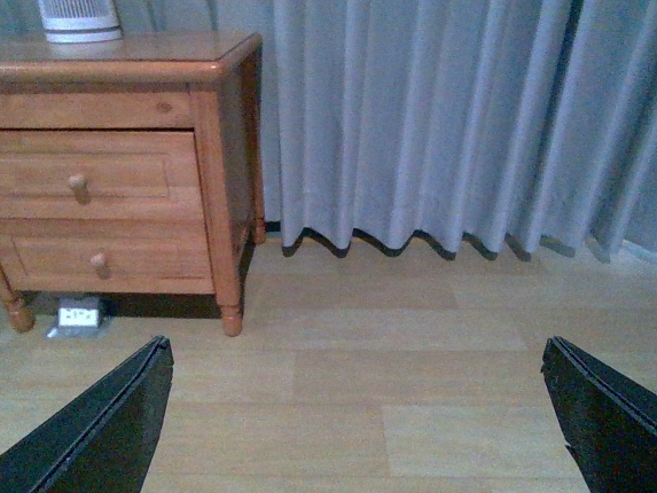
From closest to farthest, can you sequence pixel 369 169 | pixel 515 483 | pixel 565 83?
pixel 515 483, pixel 565 83, pixel 369 169

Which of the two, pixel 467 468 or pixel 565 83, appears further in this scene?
pixel 565 83

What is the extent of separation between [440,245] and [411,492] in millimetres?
640

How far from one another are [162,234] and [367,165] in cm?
49.2

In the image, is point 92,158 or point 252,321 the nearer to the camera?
point 92,158

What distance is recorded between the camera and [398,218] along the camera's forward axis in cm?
104.3

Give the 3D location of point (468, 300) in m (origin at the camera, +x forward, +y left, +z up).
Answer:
(0.992, -0.302, -0.118)

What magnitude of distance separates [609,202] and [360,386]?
657 millimetres

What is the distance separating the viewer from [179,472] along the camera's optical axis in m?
0.633

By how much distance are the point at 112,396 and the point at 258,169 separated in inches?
37.19

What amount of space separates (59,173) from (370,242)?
73.8 centimetres

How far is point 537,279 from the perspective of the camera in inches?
42.14

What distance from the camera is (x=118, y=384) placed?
0.081 metres

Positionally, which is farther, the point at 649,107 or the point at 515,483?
the point at 649,107

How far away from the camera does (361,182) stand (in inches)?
41.44

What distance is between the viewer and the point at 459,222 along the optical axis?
3.299ft

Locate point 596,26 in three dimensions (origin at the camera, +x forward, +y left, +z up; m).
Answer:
(0.801, -0.466, 0.382)

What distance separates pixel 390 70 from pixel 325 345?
559mm

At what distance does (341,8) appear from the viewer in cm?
85.0

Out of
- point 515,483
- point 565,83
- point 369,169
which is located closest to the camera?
point 515,483

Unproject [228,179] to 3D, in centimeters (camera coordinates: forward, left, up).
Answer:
(73.2, 16.1, 10.8)

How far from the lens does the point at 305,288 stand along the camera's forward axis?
1.027 metres

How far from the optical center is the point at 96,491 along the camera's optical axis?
2.84 inches
